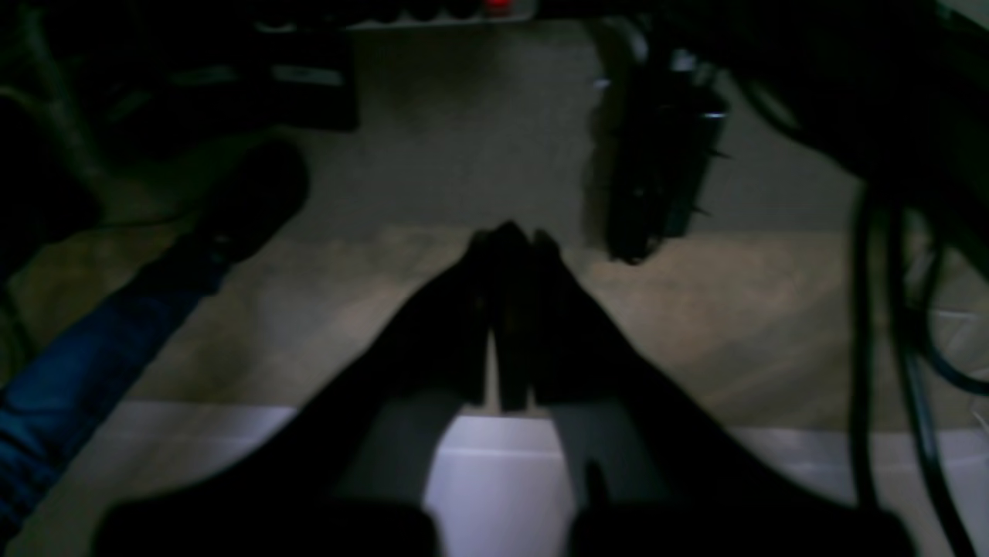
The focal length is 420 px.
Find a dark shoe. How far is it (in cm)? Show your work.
Pixel: (259, 198)
Edge pixels: (214, 247), (299, 152)
Apparent span = √((299 - 214)² + (247 - 152)²) = 127 px
True span ≈ 19.1 cm
Depth = focal length × true span / apparent span = 420 × 19.1 / 127 = 63.2 cm
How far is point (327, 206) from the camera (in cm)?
72.3
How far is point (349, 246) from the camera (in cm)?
77.1
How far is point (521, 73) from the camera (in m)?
0.573
